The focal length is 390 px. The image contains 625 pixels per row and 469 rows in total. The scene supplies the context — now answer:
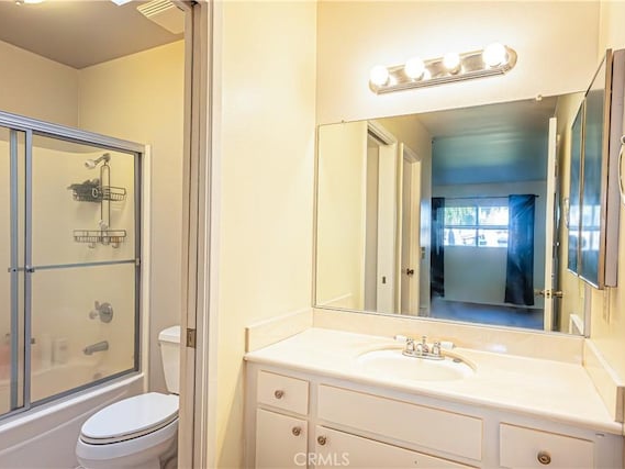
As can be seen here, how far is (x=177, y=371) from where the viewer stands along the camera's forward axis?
89.9 inches

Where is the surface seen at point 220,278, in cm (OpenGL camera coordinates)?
(-34, -16, -145)

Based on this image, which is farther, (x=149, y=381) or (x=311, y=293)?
(x=149, y=381)

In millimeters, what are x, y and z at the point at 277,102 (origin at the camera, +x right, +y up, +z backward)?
(-159, 594, -1777)

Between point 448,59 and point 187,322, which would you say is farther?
point 448,59

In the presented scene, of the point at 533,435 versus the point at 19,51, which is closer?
the point at 533,435

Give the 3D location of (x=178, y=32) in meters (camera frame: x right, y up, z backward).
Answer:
(-0.75, 1.13, -2.19)

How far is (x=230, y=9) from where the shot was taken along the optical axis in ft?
4.78

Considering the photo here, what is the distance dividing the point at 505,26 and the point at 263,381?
1.79m

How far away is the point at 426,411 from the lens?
4.29 feet

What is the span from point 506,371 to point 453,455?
41cm

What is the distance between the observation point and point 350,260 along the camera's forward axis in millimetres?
2100

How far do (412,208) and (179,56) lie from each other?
1.78 m

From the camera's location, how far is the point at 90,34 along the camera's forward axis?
241 centimetres

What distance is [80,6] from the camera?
211 centimetres

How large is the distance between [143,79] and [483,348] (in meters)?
2.58

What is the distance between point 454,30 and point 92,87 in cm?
247

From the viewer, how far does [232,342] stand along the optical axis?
152 centimetres

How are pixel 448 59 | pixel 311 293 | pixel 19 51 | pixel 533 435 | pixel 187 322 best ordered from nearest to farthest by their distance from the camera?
pixel 533 435 < pixel 187 322 < pixel 448 59 < pixel 311 293 < pixel 19 51

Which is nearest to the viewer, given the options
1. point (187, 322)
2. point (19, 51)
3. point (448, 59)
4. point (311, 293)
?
point (187, 322)

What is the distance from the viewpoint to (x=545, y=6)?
63.9 inches

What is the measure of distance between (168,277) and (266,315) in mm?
1207

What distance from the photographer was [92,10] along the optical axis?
2.16 meters
